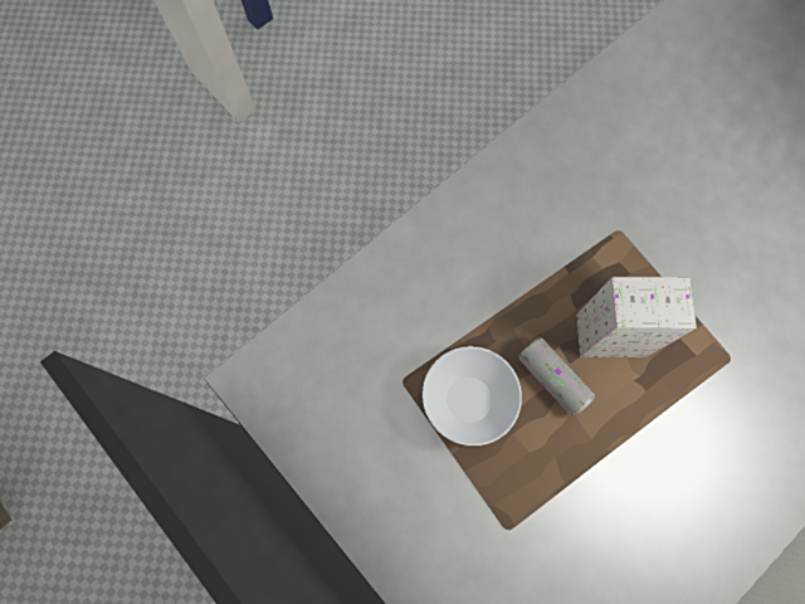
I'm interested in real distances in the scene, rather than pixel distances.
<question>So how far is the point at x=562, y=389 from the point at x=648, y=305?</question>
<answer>Around 20.5 centimetres</answer>
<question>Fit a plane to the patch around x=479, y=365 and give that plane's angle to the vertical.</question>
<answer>Around 39 deg</answer>
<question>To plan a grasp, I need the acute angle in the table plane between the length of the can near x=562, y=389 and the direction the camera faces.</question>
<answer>Around 38 deg</answer>
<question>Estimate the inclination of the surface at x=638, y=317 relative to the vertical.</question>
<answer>Around 90 deg</answer>
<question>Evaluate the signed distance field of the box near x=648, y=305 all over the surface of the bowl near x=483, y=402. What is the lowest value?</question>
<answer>Around 13.0 centimetres</answer>
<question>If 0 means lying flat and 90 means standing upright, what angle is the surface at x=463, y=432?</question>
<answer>Around 52 deg</answer>
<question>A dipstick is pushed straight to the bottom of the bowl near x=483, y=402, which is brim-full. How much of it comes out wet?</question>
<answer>Around 5.3 centimetres</answer>
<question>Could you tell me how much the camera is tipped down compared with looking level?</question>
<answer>Around 73 deg</answer>
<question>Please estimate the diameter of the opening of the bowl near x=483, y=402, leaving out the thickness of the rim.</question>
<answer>Around 15.5 centimetres</answer>
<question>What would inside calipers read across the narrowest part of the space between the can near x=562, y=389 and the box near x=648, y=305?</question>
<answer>Around 3.7 centimetres</answer>
